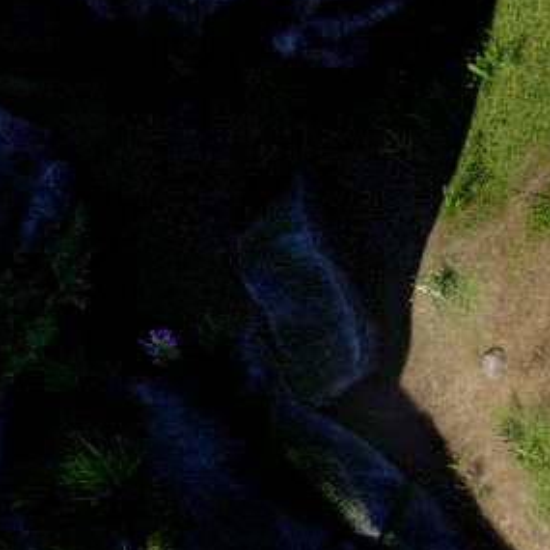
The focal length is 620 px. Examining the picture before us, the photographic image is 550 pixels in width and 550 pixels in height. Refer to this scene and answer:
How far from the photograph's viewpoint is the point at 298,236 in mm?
8415

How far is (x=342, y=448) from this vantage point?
7080 mm

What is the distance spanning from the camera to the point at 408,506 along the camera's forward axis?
660cm

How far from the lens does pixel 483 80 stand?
8.24m

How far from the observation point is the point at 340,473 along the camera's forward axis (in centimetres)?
671

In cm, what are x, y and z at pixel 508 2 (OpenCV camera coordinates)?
(294, -334, 811)

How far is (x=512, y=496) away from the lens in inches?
255

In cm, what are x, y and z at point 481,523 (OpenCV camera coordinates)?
(233, 282, 659)

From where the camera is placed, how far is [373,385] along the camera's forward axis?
8163 mm

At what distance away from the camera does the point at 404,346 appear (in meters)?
8.19

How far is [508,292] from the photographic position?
6.68 metres

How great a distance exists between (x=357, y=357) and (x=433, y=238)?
1812 mm

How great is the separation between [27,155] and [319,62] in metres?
4.58

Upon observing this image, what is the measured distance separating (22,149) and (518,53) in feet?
22.5

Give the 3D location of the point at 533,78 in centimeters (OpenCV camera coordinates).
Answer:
(305, -225, 749)
